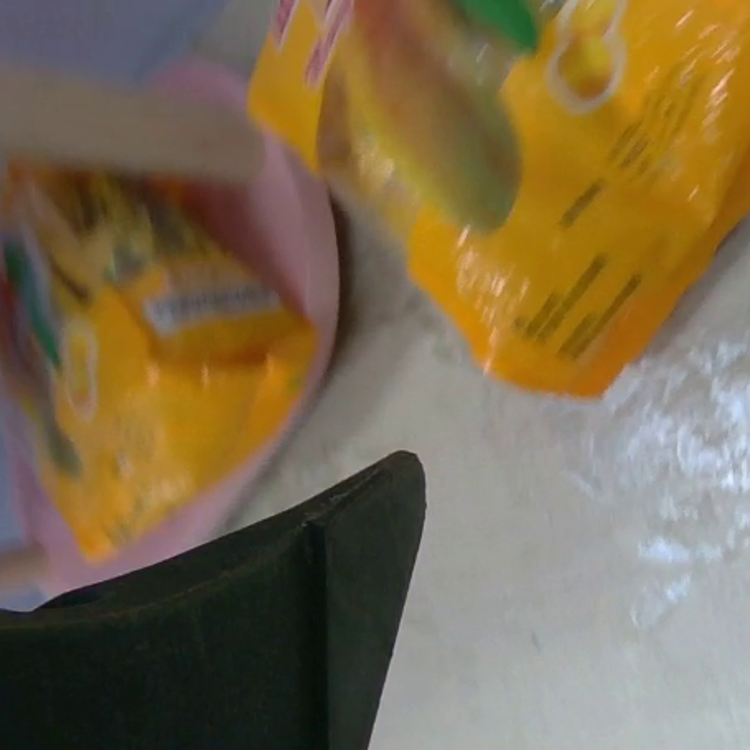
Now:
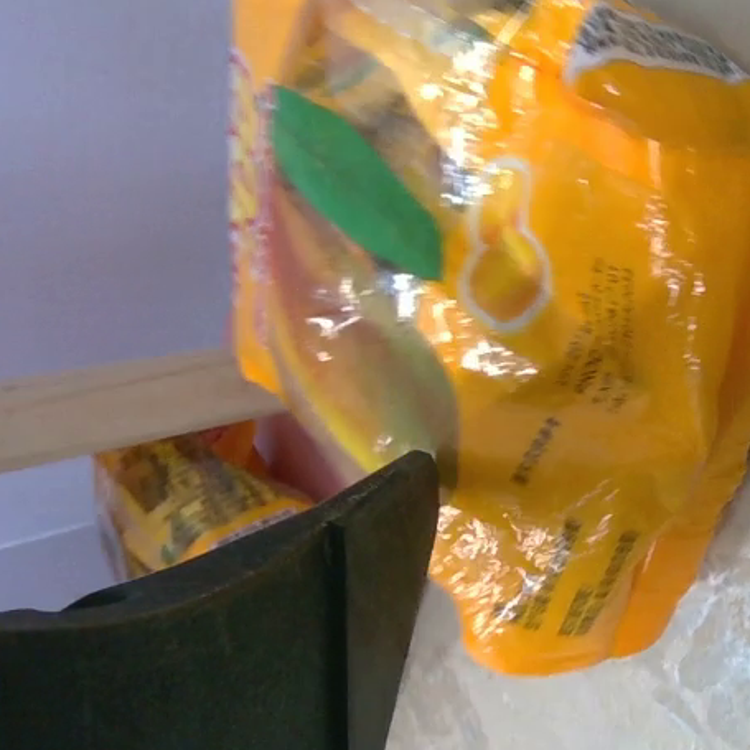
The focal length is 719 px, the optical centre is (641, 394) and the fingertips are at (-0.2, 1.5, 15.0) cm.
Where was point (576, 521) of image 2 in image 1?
[602, 260]
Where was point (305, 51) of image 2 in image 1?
out of view
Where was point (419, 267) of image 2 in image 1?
[515, 44]
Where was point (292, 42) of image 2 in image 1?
out of view
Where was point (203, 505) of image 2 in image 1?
[152, 234]
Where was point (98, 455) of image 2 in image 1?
[23, 167]
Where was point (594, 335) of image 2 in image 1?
[646, 127]
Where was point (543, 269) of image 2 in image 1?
[613, 71]
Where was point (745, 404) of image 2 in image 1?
[743, 198]
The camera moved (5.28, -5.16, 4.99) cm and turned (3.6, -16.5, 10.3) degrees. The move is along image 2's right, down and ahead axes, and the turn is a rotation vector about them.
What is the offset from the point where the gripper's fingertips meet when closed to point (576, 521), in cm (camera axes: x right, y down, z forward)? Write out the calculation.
Match in image 1: (602, 260)
Lens distortion: small
Corrected for the turn = (602, 260) rotated by (-3.6, 16.5, -10.3) degrees = (791, 294)
Disparity in y = 294 - 521 = -227 px
Pixels from centre = 294 - 394 = -100 px
Depth = (focal length * move down - pixels from centre * move ahead) / disparity = (719 * (-5.16) - (-100) * 4.99) / (-227) = (-3710.04 - (-499)) / (-227) = -3211.04 / (-227) = 14.1 cm
Right of the camera = (x - centre x) * depth / focal length = (576 - 641) * 14.1 / 719 = -1.3 cm
Down from the camera = (y - centre y) * depth / focal length = (521 - 394) * 14.1 / 719 = 2.5 cm
Offset = (right, down, depth) - fingertips = (-1.3, 2.5, 14.1) - (-0.2, 1.5, 15.0) = (-1.1, 1.0, -0.9) cm
Between the fingers? yes
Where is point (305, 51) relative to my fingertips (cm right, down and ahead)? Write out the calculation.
Match in image 1: out of view, so can't triangulate
Depth ~ 14.6 cm
Right of the camera = (x - centre x) * depth / focal length = (305 - 641) * 14.6 / 719 = -6.8 cm
Down from the camera = (y - centre y) * depth / focal length = (51 - 394) * 14.6 / 719 = -7.0 cm
Offset = (right, down, depth) - fingertips = (-6.8, -7.0, 14.6) - (-0.2, 1.5, 15.0) = (-6.6, -8.5, -0.4) cm
Between the fingers? no
